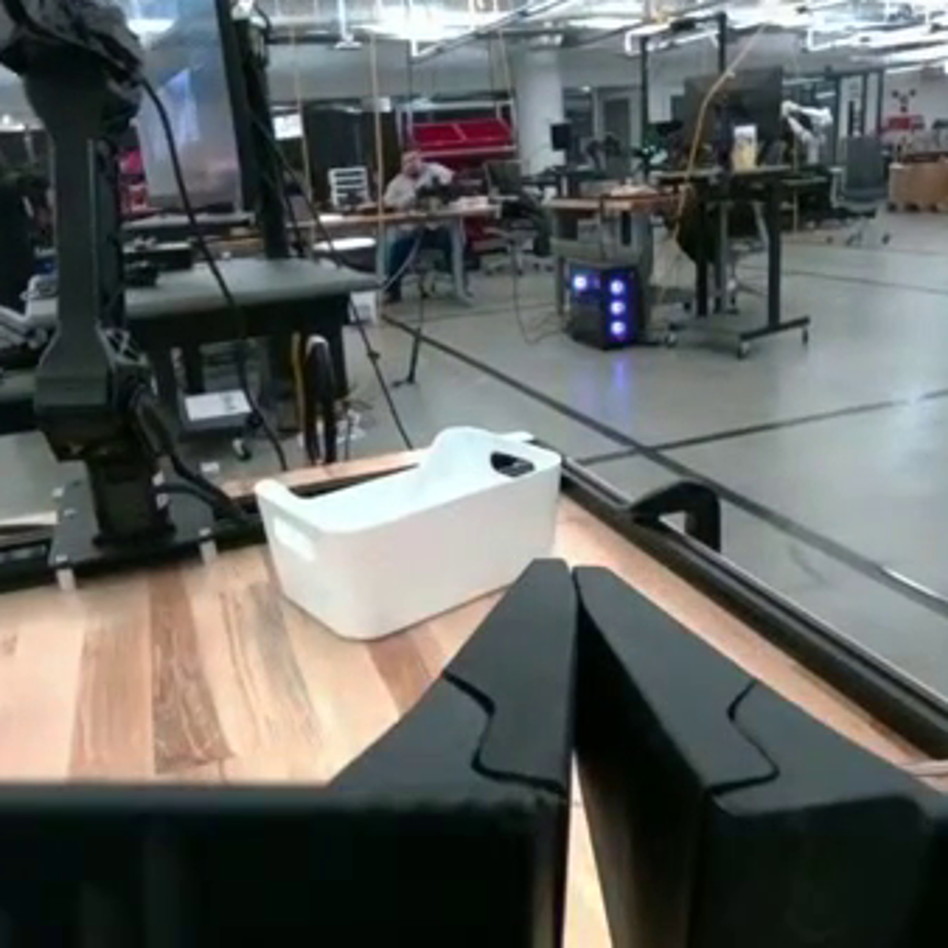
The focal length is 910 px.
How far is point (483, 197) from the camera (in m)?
5.560
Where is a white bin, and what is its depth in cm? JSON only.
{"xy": [396, 545], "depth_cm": 57.4}
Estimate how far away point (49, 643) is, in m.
0.612
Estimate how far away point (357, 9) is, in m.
5.149
